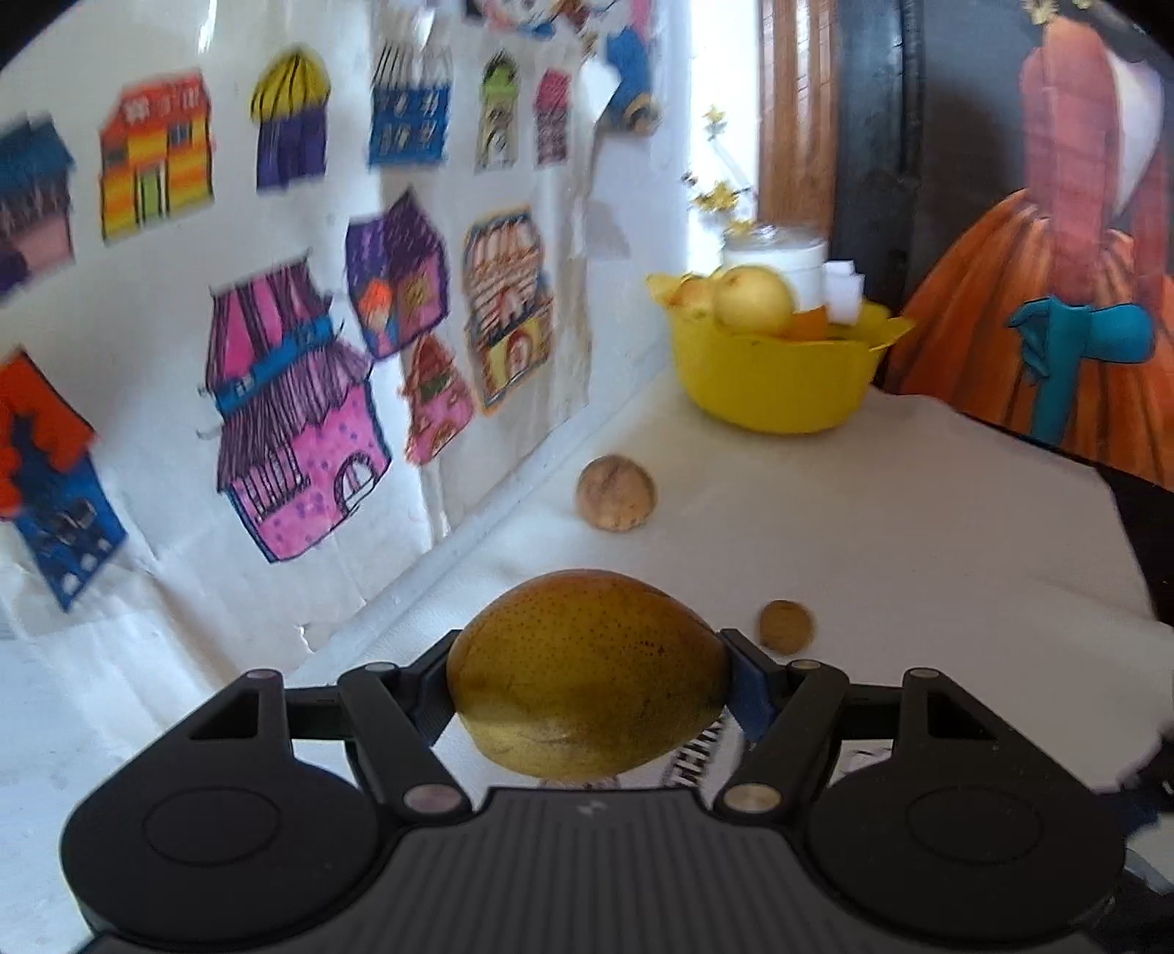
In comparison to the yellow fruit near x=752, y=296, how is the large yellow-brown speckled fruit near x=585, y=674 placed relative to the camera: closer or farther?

closer

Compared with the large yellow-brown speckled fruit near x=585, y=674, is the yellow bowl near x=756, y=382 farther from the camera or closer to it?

farther

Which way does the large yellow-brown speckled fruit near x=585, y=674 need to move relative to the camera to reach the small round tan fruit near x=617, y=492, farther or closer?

farther

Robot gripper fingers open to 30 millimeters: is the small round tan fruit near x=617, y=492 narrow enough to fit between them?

nope

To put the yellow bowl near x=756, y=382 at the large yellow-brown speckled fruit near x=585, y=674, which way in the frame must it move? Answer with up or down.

down

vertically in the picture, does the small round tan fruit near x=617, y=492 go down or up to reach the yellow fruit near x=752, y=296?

up

